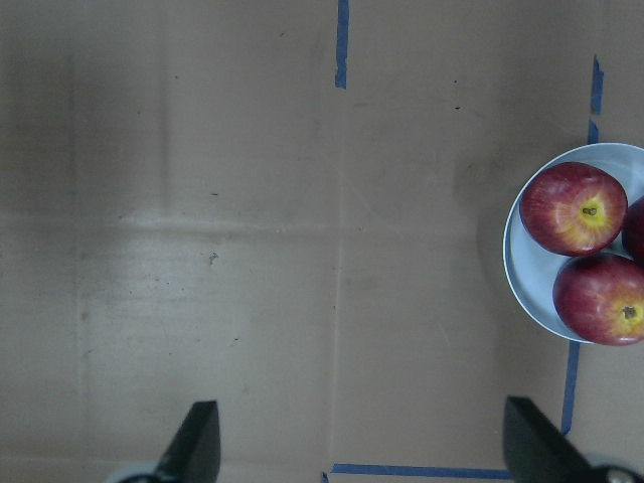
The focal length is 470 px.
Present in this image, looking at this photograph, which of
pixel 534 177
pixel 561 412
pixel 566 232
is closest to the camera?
pixel 566 232

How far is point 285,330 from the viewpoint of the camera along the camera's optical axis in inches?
17.66

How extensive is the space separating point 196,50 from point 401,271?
278 mm

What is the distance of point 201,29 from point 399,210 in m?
0.245

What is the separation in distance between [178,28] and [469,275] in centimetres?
35.2

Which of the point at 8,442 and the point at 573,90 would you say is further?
the point at 8,442

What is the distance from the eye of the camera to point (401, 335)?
1.471 feet

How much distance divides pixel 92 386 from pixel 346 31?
0.417 m

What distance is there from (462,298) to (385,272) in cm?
7.7

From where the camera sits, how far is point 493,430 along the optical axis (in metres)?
0.457

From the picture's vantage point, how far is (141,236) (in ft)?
1.445

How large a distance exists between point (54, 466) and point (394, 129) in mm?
473

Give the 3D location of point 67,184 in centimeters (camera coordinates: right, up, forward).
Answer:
(-24.4, 5.1, 43.6)

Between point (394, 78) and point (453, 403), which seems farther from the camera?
point (453, 403)

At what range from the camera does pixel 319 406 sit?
456mm

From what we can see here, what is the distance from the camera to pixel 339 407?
0.456 meters

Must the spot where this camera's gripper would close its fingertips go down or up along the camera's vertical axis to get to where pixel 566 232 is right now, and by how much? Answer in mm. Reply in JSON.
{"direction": "up", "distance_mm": 64}

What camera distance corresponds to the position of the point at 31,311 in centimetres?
44.8

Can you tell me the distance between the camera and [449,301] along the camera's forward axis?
0.444 meters

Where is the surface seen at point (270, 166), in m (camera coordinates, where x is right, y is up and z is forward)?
(-0.054, 0.067, 0.433)

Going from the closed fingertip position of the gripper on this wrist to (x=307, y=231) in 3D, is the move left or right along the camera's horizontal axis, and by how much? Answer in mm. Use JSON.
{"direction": "left", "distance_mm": 30}

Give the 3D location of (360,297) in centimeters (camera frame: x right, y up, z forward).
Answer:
(3.1, -5.6, 44.5)

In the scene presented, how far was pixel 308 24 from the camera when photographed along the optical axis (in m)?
0.421

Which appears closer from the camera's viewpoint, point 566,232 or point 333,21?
point 566,232

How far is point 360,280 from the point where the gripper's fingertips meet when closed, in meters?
0.285

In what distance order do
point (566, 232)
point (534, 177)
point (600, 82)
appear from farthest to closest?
point (600, 82) → point (534, 177) → point (566, 232)

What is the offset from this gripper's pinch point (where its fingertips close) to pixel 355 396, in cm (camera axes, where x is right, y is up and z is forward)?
(1.6, -9.5, 29.5)
